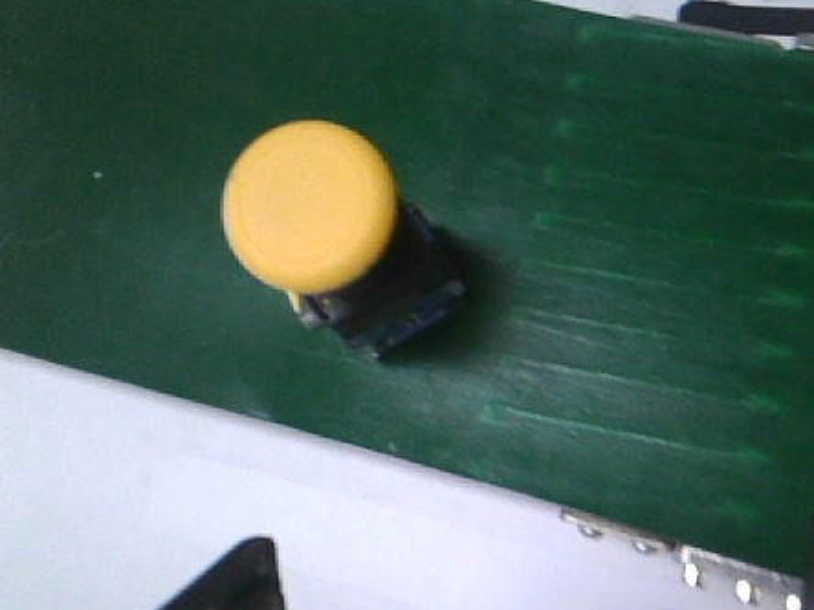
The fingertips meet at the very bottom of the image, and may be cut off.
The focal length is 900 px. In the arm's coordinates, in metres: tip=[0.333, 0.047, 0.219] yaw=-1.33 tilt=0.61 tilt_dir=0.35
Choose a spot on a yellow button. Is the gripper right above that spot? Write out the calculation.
Yellow button: pixel (308, 206)
Spot straight below the gripper: (605, 588)
Error right in the image ~ -0.062 m
Error up in the image ~ 0.088 m
Image right, in the arm's axes = (cos(yaw), sin(yaw)) = (cos(-1.33), sin(-1.33)) = (0.238, -0.971)
Image up, in the arm's axes = (-sin(yaw), cos(yaw)) = (0.971, 0.238)
Move = error right * image right + error up * image up = -0.062 * (0.238, -0.971) + 0.088 * (0.971, 0.238) = (0.071, 0.081) m
Target = tip + move = (0.333, 0.047) + (0.071, 0.081) = (0.404, 0.128) m
Length of the move = sqrt(0.071**2 + 0.081**2) = 0.108 m
Lined up (within 0.02 m)? 0.108 >= 0.02, so no
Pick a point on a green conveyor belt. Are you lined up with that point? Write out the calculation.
Green conveyor belt: pixel (745, 257)
Spot straight below the gripper: (605, 588)
Error right in the image ~ 0.046 m
Error up in the image ~ 0.092 m
Image right, in the arm's axes = (cos(yaw), sin(yaw)) = (cos(-1.33), sin(-1.33)) = (0.238, -0.971)
Image up, in the arm's axes = (-sin(yaw), cos(yaw)) = (0.971, 0.238)
Move = error right * image right + error up * image up = 0.046 * (0.238, -0.971) + 0.092 * (0.971, 0.238) = (0.100, -0.023) m
Target = tip + move = (0.333, 0.047) + (0.100, -0.023) = (0.433, 0.024) m
Length of the move = sqrt(0.100**2 + (-0.023)**2) = 0.103 m
Lined up (within 0.02 m)? 0.103 >= 0.02, so no
